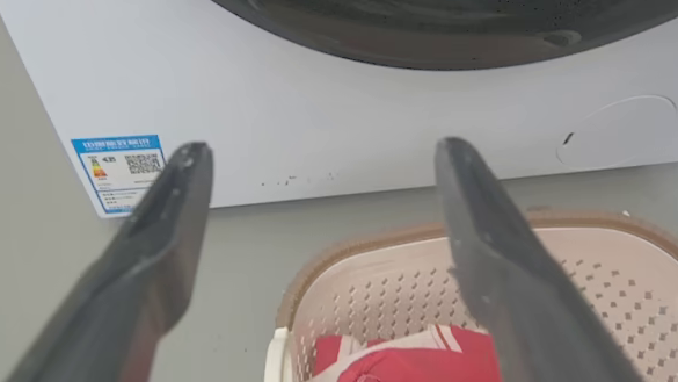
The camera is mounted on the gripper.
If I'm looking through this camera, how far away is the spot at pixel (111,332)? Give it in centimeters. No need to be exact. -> 7
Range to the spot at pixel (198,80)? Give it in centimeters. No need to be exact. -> 43
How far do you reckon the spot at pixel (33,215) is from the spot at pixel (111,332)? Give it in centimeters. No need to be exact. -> 60
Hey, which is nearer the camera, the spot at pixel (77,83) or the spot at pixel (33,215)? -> spot at pixel (77,83)
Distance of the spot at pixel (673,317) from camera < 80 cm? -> yes
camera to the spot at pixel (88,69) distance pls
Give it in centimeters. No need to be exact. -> 41
